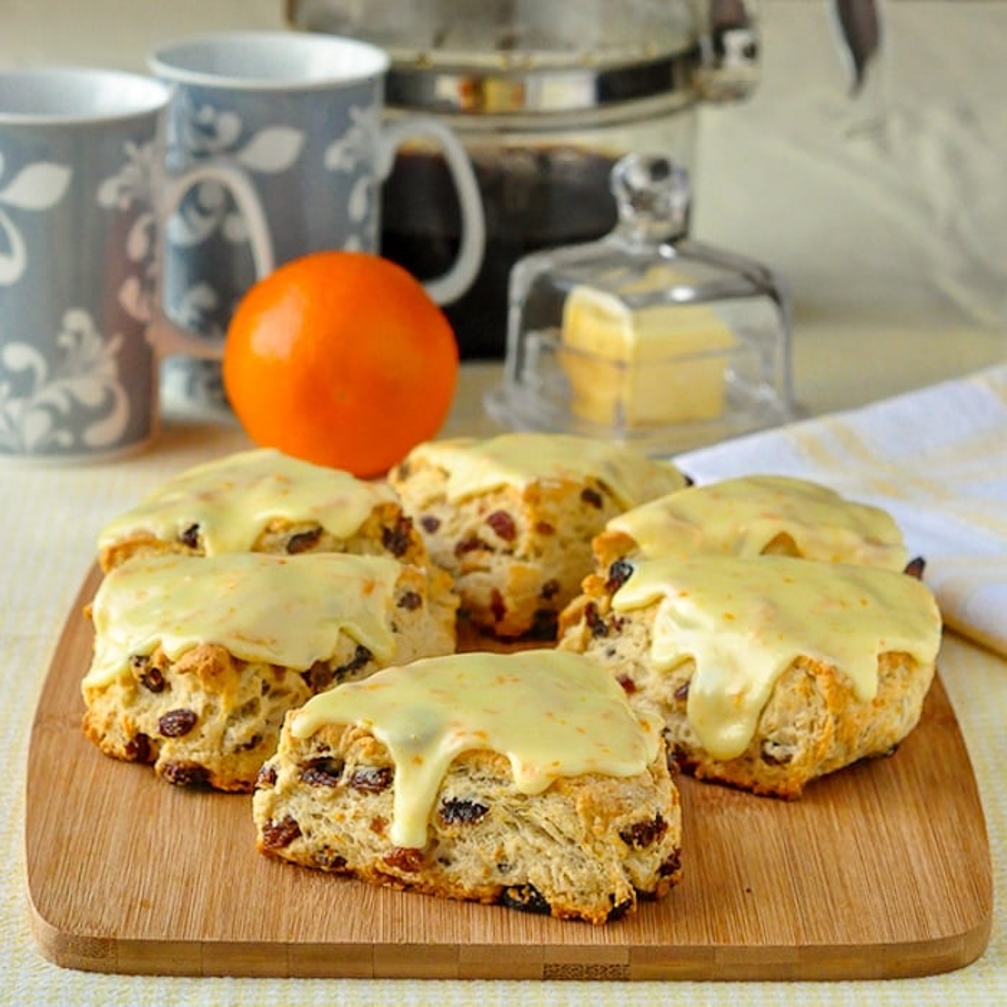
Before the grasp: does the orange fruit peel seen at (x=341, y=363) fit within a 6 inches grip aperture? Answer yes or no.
yes
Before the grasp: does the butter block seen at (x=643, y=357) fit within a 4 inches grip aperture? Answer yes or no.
yes
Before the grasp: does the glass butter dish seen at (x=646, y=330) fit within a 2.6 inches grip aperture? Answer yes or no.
no
